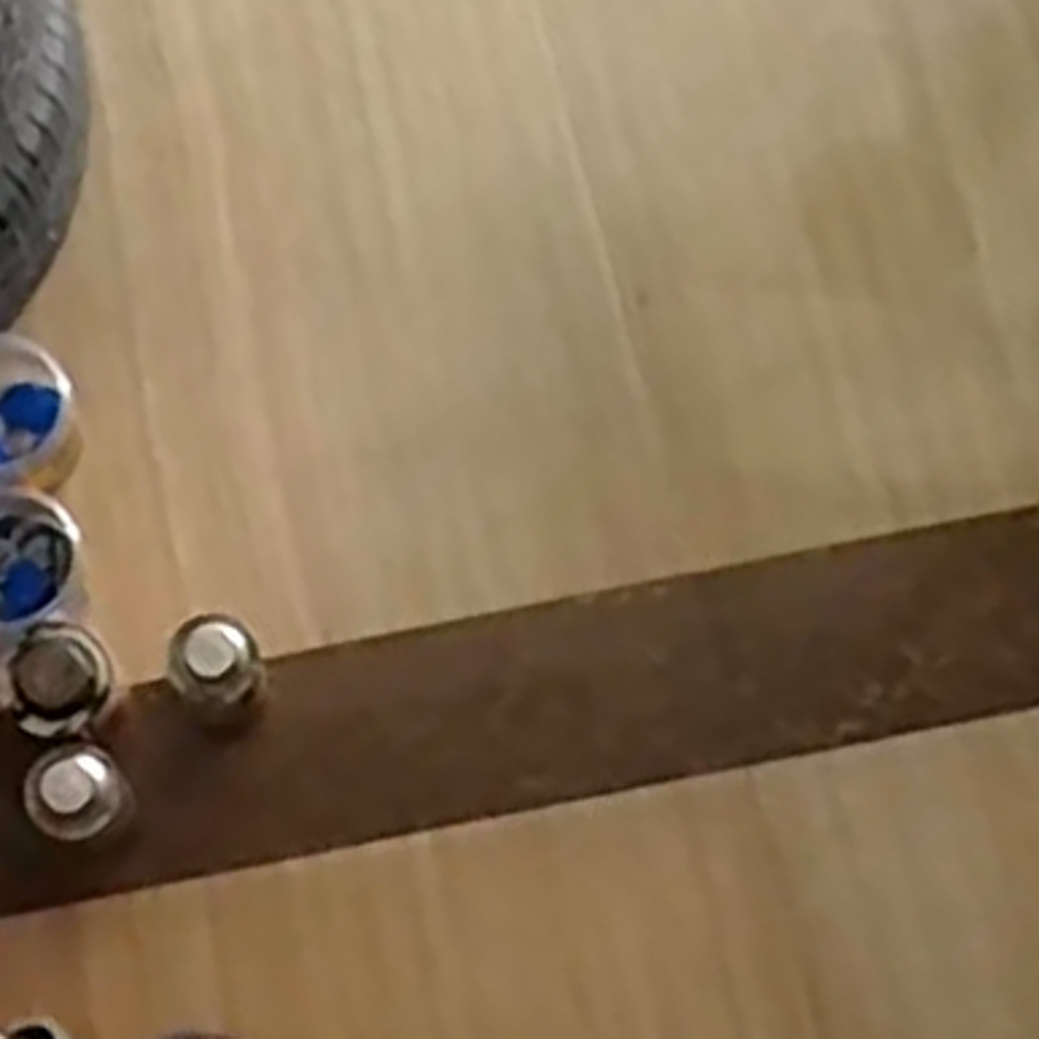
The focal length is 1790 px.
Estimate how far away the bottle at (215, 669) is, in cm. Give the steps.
Opposite edges: (215, 613), (215, 724)
Real size ≈ 8.2 cm
Size in pixels = 724 - 613 = 111 px
Distance = focal length · real size / size in pixels = 1790 · 8.2 / 111 = 132.2 cm
